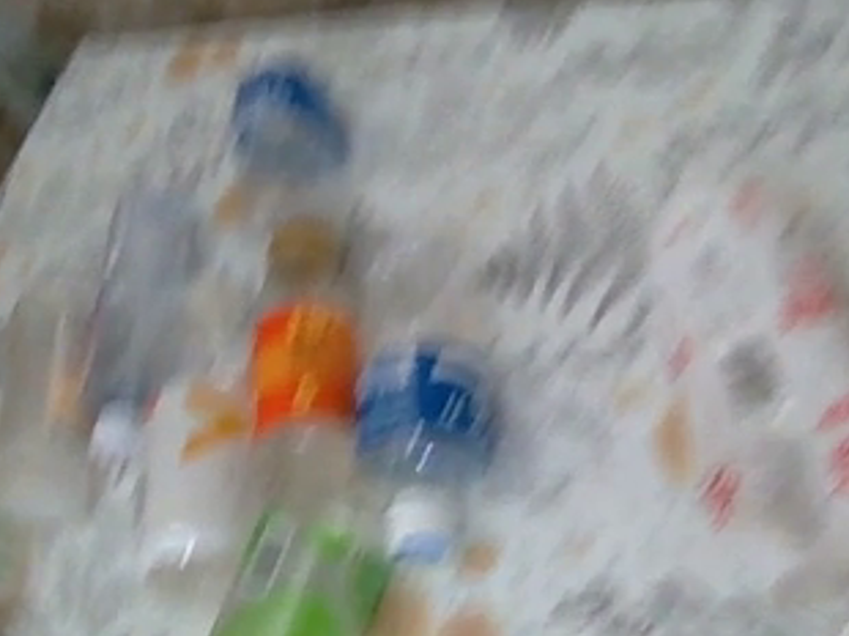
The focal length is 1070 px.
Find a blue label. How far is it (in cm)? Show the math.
Position in the image: (423, 393)
Edges: (360, 404), (491, 404)
Size in the image = 491 − 360 = 131 px
Real size ≈ 6.1 cm
Depth = focal length × real size / size in the image = 1070 × 6.1 / 131 = 49.8 cm
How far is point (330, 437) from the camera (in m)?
0.520
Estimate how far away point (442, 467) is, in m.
0.496
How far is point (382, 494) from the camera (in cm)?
50.2
